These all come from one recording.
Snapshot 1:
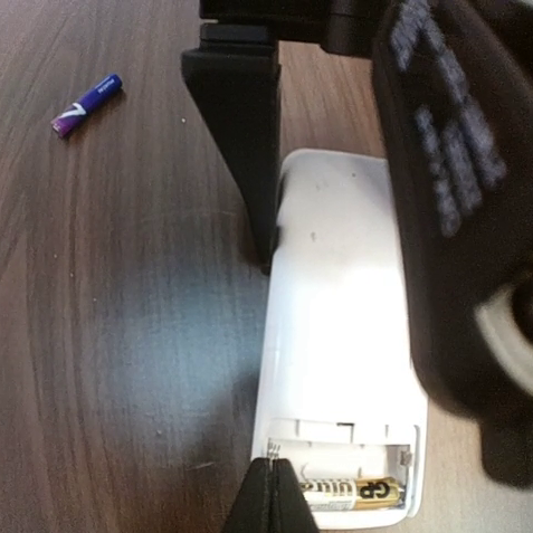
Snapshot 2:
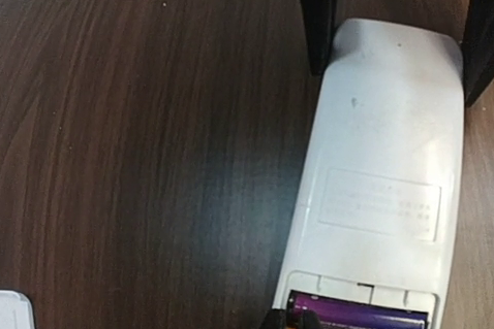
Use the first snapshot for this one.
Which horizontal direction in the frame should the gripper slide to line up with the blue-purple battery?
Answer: left
